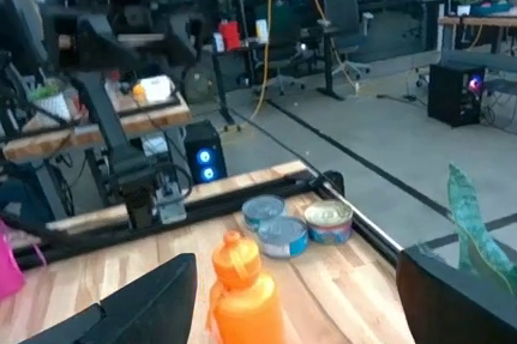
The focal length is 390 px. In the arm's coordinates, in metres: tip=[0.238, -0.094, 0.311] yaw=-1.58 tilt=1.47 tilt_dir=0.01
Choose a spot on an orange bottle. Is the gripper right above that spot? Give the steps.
Orange bottle: pixel (245, 307)
Going straight down, the gripper lands: below the image
Gap right in the image: about -0.066 m
Gap up in the image: about 0.209 m
Image right, in the arm's axes = (cos(yaw), sin(yaw)) = (cos(-1.58), sin(-1.58)) = (-0.009, -1.000)
Image up, in the arm's axes = (-sin(yaw), cos(yaw)) = (1.000, -0.009)
Move = gap right * image right + gap up * image up = -0.066 * (-0.009, -1.000) + 0.209 * (1.000, -0.009) = (0.210, 0.064) m
Goal = tip + move = (0.238, -0.094) + (0.210, 0.064) = (0.448, -0.030) m
Distance to move = sqrt(0.210^2 + 0.064^2) = 0.220 m
Lined up (within 0.02 m)? 0.220 >= 0.02, so no
